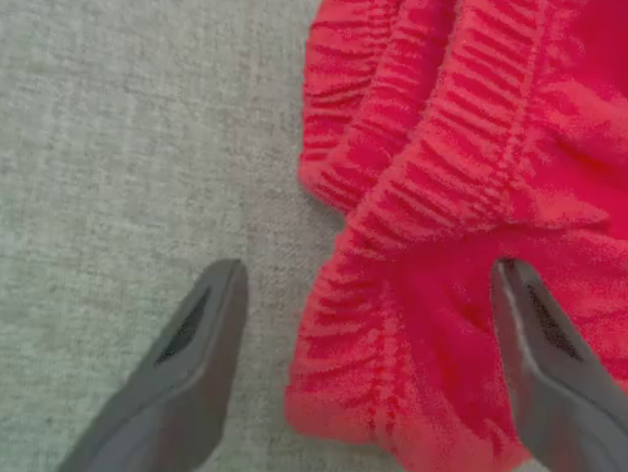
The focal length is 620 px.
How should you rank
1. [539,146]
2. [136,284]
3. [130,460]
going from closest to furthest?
[130,460] < [539,146] < [136,284]

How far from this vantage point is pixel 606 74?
0.315 feet

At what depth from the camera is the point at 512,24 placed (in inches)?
3.41

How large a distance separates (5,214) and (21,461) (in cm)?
3.9

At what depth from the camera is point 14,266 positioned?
10.8 centimetres

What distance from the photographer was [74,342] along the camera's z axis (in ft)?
0.354

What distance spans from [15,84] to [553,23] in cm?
9.4

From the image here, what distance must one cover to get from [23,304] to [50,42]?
1.96 inches

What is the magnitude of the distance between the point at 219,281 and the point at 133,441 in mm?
31

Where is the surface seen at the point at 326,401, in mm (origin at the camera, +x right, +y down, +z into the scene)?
(2, 27, 103)

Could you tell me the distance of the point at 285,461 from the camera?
0.114 metres

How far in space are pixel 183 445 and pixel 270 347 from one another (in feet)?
0.128

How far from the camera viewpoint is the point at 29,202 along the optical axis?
11.1 centimetres

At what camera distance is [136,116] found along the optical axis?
122 mm

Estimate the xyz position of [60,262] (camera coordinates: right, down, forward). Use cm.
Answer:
(-4.2, 0.4, 11.0)

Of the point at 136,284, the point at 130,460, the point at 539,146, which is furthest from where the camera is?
the point at 136,284

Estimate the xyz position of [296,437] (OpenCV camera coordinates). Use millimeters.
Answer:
(-3, 36, 116)

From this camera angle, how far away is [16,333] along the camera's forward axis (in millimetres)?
105

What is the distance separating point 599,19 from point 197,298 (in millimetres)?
76

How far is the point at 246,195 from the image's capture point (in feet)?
0.409

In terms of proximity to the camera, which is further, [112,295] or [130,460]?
[112,295]

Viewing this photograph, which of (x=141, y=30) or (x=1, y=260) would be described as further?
(x=141, y=30)

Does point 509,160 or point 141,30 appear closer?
point 509,160
